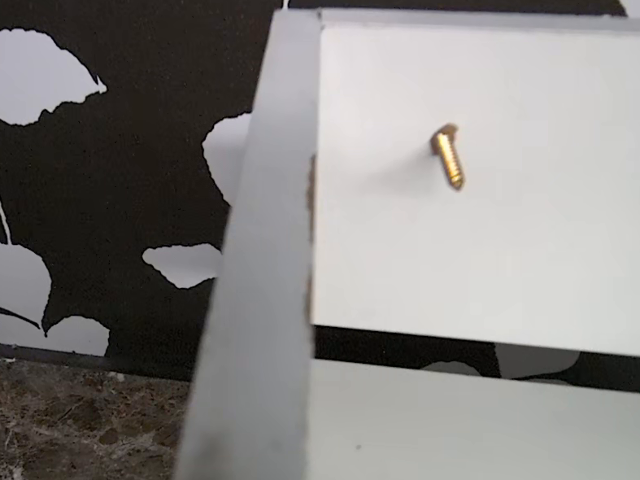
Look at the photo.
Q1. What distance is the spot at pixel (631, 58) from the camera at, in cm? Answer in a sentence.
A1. Relative to the camera, the spot at pixel (631, 58) sits at a depth of 12.7 centimeters.

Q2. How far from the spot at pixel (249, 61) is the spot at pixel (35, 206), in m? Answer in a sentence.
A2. The estimated distance from the spot at pixel (249, 61) to the spot at pixel (35, 206) is 0.216 meters.

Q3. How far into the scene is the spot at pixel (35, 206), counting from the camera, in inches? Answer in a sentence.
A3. In this image, the depth of the spot at pixel (35, 206) is roughly 16.9 inches.

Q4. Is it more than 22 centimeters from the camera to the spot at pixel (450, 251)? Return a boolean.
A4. False

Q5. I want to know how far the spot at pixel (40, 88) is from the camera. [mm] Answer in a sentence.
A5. Looking through the camera, the spot at pixel (40, 88) is about 375 millimeters away.

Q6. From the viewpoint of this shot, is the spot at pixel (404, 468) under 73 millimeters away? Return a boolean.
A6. False

